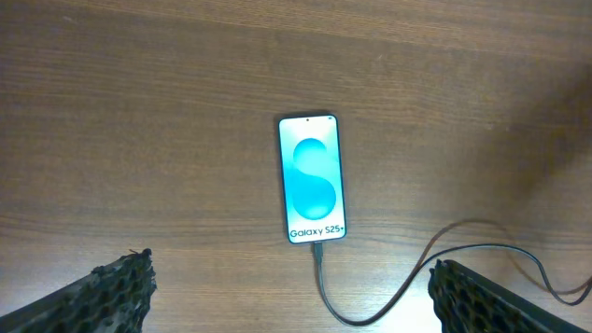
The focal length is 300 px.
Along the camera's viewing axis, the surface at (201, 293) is 37.6 centimetres out.
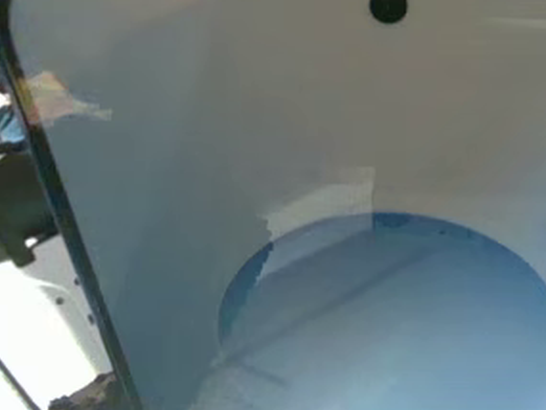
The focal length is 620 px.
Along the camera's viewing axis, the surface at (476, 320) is 7.3 centimetres out.
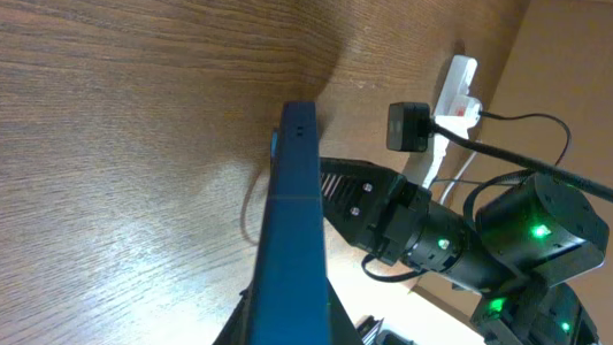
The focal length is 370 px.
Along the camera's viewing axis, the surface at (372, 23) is 36.2 centimetres out.
